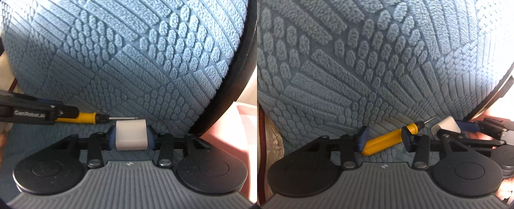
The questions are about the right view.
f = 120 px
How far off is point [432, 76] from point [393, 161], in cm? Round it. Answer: 12
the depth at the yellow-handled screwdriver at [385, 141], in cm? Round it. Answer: 14
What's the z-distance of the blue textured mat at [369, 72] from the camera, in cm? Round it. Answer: 9
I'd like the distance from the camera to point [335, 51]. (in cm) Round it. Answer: 7
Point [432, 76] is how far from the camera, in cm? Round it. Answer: 12
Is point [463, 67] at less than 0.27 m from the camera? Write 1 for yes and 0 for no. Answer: 1
